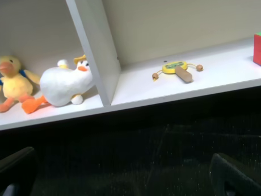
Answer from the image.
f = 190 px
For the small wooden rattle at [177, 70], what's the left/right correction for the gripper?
right 9.2 cm
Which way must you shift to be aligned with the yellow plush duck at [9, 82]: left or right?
left
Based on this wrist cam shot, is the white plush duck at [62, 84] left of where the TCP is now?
yes
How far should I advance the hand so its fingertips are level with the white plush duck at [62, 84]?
roughly 23.2 cm
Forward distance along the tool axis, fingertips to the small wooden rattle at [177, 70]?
roughly 26.3 cm
